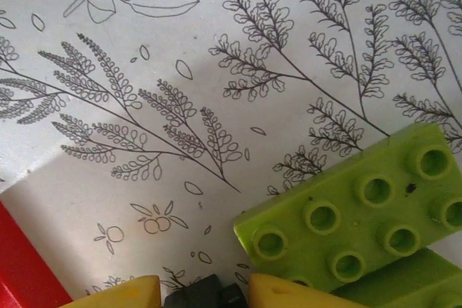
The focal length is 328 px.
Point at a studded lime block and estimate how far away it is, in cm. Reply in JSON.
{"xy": [365, 209], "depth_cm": 9.1}
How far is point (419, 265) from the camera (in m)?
0.092
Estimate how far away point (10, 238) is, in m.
0.104
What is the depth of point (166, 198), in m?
0.106
